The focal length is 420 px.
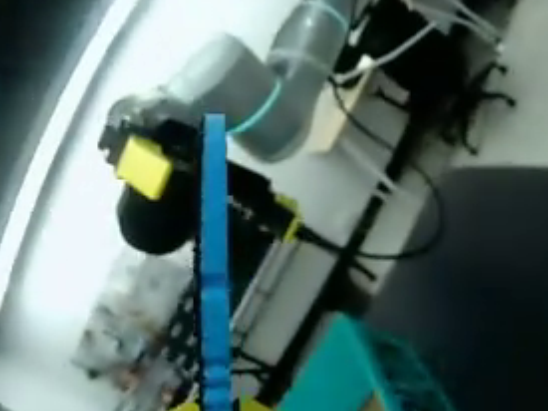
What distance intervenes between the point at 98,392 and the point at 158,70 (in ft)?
9.113

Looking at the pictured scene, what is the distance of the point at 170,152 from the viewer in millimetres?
306

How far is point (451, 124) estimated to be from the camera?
2.576 meters

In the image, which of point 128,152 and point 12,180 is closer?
point 128,152

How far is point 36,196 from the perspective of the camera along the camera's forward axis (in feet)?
9.436

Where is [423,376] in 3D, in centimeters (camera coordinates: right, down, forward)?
(23.7, 25.6, 58.4)

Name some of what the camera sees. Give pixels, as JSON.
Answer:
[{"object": "blue insole", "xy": [210, 250]}]

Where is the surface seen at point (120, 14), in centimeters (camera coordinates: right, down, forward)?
(-107.2, -141.1, 269.9)

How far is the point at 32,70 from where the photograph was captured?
2646mm

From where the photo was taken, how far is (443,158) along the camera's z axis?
2.650 meters

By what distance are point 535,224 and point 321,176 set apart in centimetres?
264.4

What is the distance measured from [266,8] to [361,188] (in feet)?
5.194

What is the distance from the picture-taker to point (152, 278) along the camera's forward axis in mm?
2909

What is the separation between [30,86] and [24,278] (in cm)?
162.1

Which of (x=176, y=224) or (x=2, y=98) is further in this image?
(x=2, y=98)

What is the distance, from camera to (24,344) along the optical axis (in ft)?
10.374

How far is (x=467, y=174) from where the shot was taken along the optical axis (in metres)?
0.819

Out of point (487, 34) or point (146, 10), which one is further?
point (146, 10)
